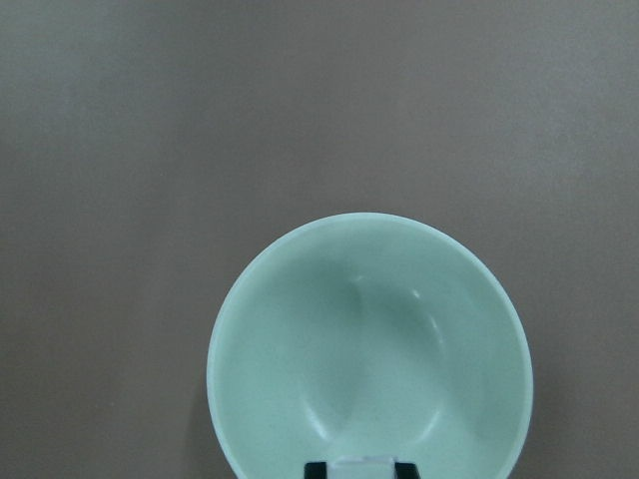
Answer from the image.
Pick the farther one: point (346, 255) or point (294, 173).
point (294, 173)

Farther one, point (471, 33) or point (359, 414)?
point (471, 33)

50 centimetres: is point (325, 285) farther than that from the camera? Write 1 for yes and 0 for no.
0

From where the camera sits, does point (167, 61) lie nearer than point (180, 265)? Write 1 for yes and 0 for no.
0

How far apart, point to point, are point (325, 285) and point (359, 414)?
6.7 centimetres

